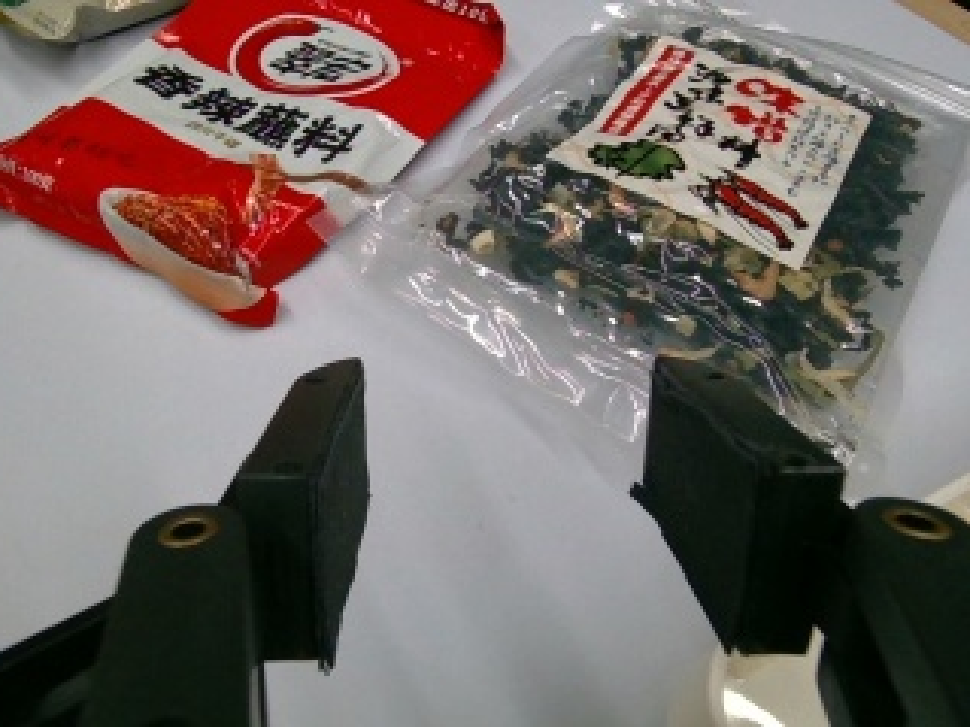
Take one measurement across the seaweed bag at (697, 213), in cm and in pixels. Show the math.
Real size ≈ 17.5 cm
Opposite edges: (491, 115), (902, 310)
Apparent size = √((902 − 491)² + (310 − 115)²) = 455 px
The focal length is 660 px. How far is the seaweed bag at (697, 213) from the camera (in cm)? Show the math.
Depth = focal length × real size ÷ apparent size = 660 × 17.5 ÷ 455 = 25.4 cm
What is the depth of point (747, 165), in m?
0.253
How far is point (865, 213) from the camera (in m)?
0.245
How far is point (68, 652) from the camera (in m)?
0.063
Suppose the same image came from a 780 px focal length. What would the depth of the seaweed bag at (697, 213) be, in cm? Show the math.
Depth = focal length × real size ÷ apparent size = 780 × 17.5 ÷ 455 = 30.0 cm
